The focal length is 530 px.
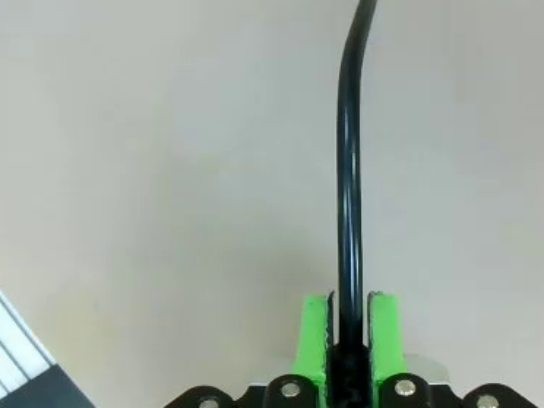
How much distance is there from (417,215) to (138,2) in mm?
215

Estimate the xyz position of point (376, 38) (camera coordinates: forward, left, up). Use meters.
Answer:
(0.305, -0.062, 0.100)

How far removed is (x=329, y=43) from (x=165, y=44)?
99mm

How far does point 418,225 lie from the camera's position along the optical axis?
0.303 meters

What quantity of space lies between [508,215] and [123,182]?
0.232 metres

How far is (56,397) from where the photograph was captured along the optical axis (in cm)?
43.1

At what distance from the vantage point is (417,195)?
0.994 feet

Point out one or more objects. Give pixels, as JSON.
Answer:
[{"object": "cable", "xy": [351, 103]}]

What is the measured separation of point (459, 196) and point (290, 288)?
115 mm

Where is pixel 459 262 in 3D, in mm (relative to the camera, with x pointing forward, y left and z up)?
(302, -111, -36)

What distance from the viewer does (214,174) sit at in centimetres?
30.4

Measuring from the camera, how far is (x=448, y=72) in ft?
1.000

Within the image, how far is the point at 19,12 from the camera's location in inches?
12.15

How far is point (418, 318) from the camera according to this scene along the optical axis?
11.84 inches

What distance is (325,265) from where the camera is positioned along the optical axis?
30.2cm
